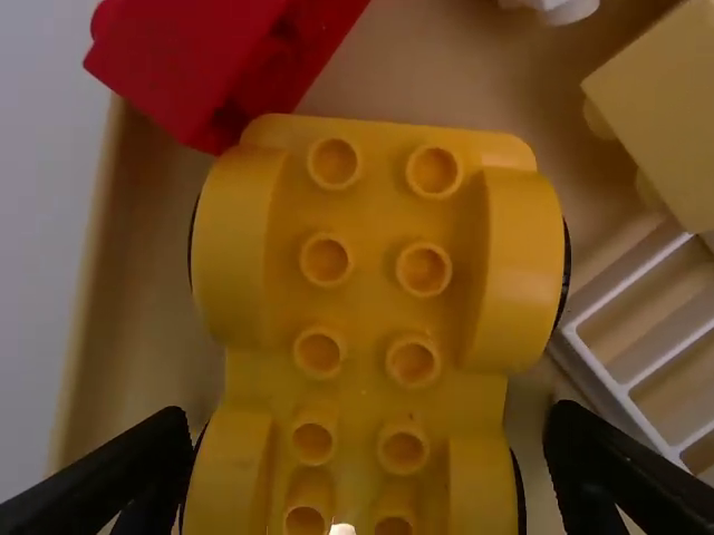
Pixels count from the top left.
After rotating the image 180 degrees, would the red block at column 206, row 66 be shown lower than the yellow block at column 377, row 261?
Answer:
Yes
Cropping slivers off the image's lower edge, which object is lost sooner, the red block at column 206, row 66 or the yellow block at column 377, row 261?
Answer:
The yellow block
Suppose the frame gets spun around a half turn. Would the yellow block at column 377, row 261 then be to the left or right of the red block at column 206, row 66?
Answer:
Left
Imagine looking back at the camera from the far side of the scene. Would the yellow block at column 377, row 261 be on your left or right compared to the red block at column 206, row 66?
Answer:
Left
